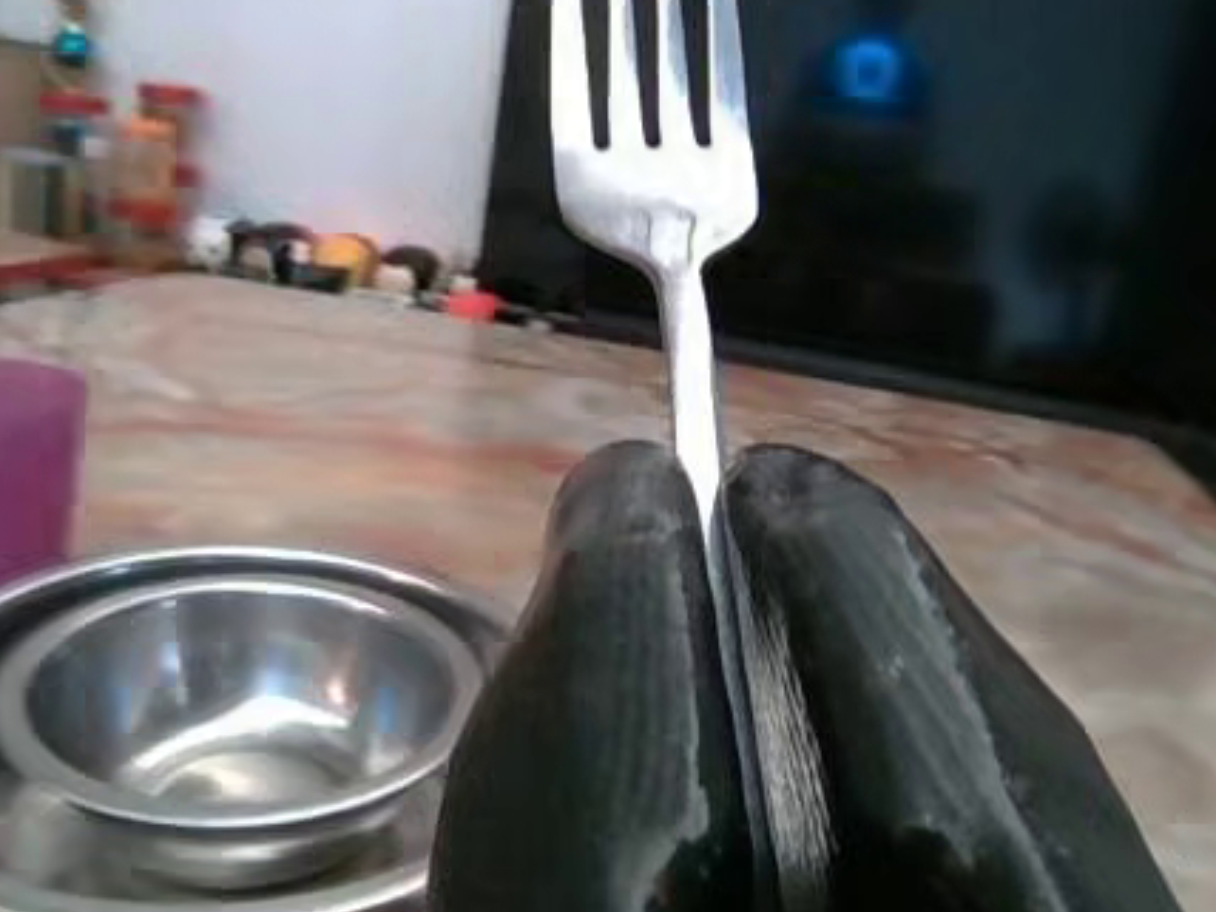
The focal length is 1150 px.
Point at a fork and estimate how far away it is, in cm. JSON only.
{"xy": [671, 203], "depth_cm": 12.6}
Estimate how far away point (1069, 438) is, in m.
0.86
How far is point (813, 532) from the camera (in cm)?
7.5
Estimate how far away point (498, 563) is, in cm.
49.1
